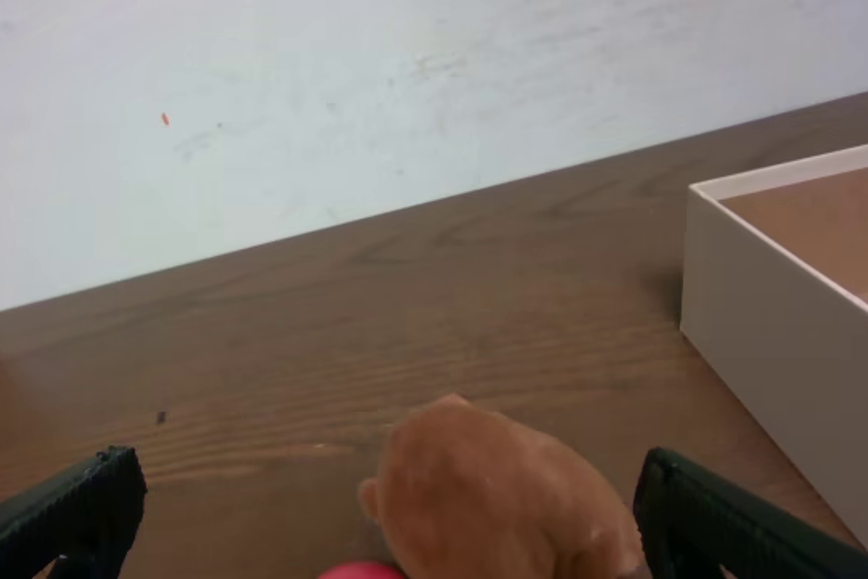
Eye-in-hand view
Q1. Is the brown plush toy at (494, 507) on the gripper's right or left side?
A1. right

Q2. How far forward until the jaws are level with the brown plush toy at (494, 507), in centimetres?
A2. 5.8 cm

